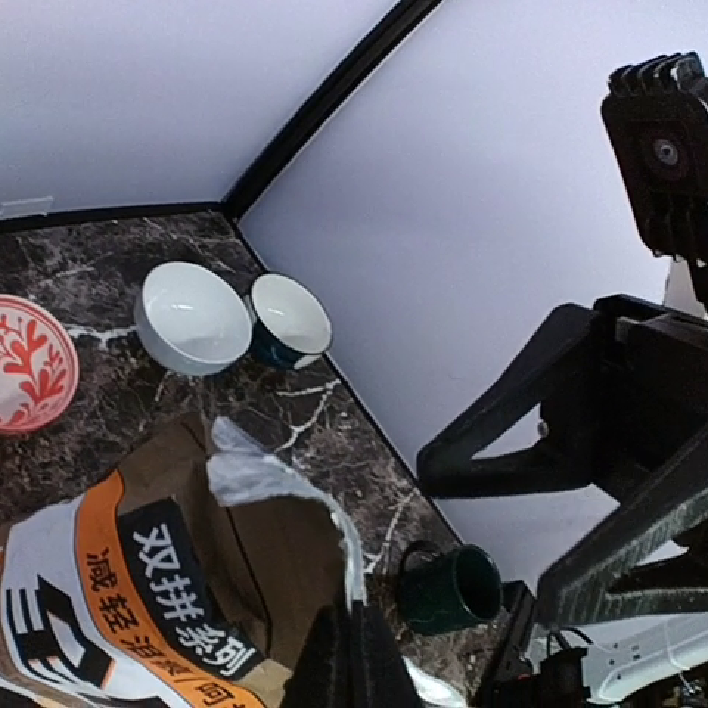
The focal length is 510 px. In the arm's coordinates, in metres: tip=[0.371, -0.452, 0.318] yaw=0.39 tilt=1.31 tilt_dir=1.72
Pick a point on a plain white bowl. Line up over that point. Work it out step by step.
Plain white bowl: at (192, 317)
Where the gripper would land: (53, 685)
Error right in the image: about 0.024 m
Error up in the image: about 0.356 m
Image right, in the arm's axes = (cos(yaw), sin(yaw)) = (cos(0.39), sin(0.39)) = (0.925, 0.380)
Image up, in the arm's axes = (-sin(yaw), cos(yaw)) = (-0.380, 0.925)
Move = error right * image right + error up * image up = 0.024 * (0.925, 0.380) + 0.356 * (-0.380, 0.925) = (-0.113, 0.338) m
New position = tip + move = (0.371, -0.452) + (-0.113, 0.338) = (0.258, -0.114) m
Distance to move = sqrt((-0.113)^2 + 0.338^2) = 0.356 m
Lined up before moving (within 0.02 m)? 0.356 >= 0.02, so no
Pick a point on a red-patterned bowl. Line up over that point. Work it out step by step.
Red-patterned bowl: at (5, 362)
Where the gripper would land: (53, 685)
Error right in the image: about -0.115 m
Error up in the image: about 0.217 m
Image right, in the arm's axes = (cos(yaw), sin(yaw)) = (cos(0.39), sin(0.39)) = (0.925, 0.380)
Image up, in the arm's axes = (-sin(yaw), cos(yaw)) = (-0.380, 0.925)
Move = error right * image right + error up * image up = -0.115 * (0.925, 0.380) + 0.217 * (-0.380, 0.925) = (-0.189, 0.157) m
New position = tip + move = (0.371, -0.452) + (-0.189, 0.157) = (0.182, -0.295) m
Distance to move = sqrt((-0.189)^2 + 0.157^2) = 0.246 m
Lined up before moving (within 0.02 m)? 0.246 >= 0.02, so no
